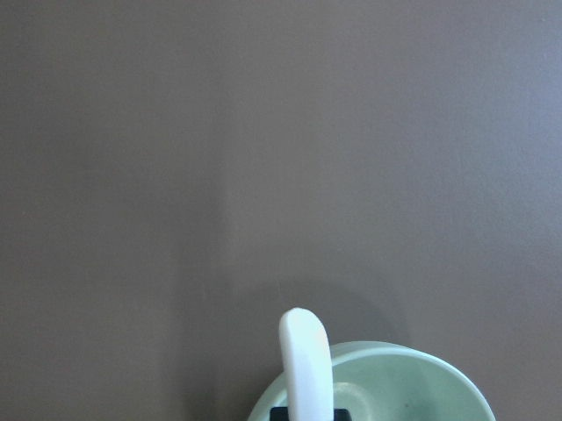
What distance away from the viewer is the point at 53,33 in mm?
203

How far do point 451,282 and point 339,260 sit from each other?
74 mm

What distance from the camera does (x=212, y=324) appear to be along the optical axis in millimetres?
222

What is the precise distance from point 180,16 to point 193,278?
0.139 m

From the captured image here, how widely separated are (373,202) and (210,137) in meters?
0.100

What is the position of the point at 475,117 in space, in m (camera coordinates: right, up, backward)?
(0.119, 0.058, -0.250)

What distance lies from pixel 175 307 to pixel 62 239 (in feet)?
0.217

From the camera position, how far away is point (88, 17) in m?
0.205

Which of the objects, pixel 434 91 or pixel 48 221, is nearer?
pixel 48 221

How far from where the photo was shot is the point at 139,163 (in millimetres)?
212

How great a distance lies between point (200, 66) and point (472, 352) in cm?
23.4

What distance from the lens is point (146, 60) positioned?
211 millimetres

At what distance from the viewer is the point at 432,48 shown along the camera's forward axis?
24.3cm

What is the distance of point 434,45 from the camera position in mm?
243

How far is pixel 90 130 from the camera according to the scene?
20.7 cm

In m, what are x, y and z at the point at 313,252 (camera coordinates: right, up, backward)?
(0.018, -0.022, -0.232)

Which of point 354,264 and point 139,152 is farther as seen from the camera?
point 354,264

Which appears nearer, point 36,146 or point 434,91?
point 36,146

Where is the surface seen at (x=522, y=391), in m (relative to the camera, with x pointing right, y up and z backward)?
(0.155, -0.115, -0.262)

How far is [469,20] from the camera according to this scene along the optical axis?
0.812 ft

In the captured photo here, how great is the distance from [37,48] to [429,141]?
0.714 ft
